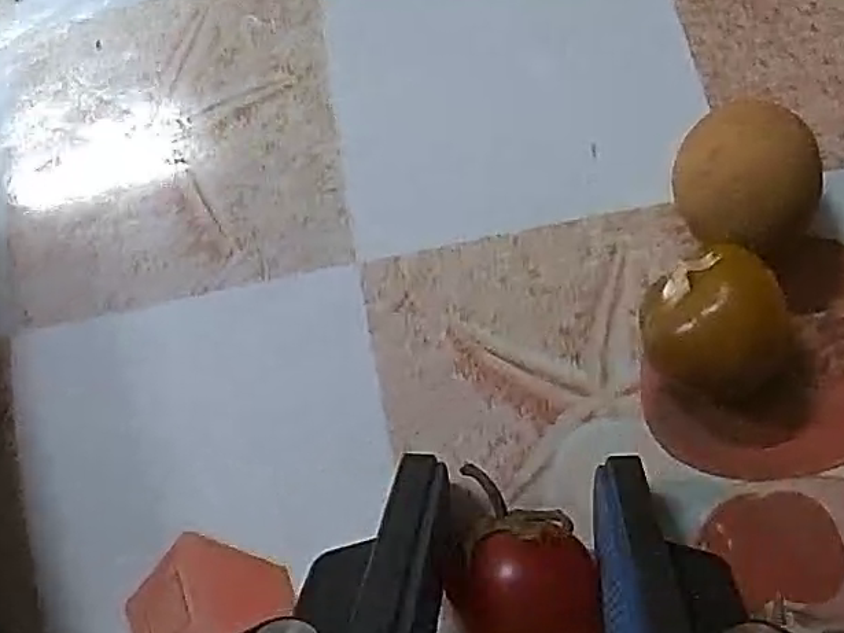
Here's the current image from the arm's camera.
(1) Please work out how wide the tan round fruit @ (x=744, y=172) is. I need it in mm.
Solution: 24 mm
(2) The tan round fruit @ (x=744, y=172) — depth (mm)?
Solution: The tan round fruit @ (x=744, y=172) sits about 124 mm away.
